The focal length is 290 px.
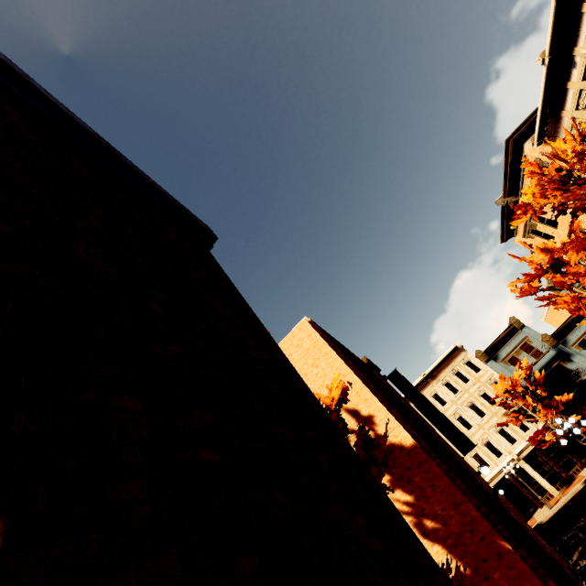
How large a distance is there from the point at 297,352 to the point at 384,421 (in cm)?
428

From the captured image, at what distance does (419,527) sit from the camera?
7.80 meters

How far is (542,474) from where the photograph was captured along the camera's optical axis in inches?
993

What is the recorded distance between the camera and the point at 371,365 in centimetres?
1788

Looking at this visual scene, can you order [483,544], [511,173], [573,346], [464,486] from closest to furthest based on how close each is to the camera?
[483,544] < [464,486] < [511,173] < [573,346]

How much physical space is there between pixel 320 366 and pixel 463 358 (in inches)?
1081

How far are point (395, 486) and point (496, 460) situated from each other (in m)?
26.5

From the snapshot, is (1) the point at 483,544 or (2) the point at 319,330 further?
(2) the point at 319,330

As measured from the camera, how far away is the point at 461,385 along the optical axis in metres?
31.0

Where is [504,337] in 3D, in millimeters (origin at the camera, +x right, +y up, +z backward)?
(21913, -4611, -30422)

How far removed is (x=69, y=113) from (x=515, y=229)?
1219 inches

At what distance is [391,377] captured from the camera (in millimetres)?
17125

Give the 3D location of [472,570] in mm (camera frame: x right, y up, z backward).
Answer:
(4262, -6617, -6977)

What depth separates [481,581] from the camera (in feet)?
22.4

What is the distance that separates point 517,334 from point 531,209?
24.3 m

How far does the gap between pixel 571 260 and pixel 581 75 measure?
9.61 metres

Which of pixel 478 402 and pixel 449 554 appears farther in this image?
pixel 478 402

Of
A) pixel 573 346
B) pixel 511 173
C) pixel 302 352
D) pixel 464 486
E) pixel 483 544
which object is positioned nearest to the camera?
pixel 483 544

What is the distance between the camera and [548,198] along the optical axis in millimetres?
11609

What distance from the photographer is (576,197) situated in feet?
36.1

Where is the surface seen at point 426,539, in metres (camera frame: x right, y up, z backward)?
(3.47, -6.42, -7.63)

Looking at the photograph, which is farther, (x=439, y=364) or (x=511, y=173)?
(x=439, y=364)

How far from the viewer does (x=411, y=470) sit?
332 inches
